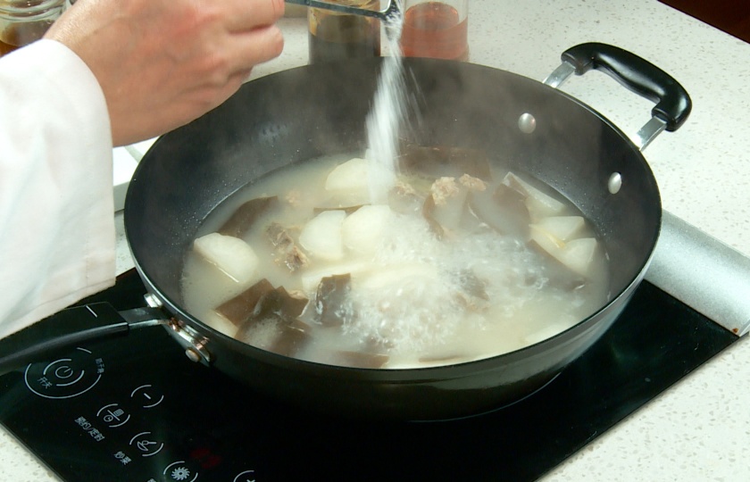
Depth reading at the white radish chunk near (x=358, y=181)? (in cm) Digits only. 80.7
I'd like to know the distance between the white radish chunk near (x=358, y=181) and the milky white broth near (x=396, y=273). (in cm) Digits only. 9.5
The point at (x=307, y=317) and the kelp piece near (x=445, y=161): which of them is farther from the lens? kelp piece near (x=445, y=161)
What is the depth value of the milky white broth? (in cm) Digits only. 73.6
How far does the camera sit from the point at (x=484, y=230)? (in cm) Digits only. 78.2
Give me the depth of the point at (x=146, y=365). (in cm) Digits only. 68.3
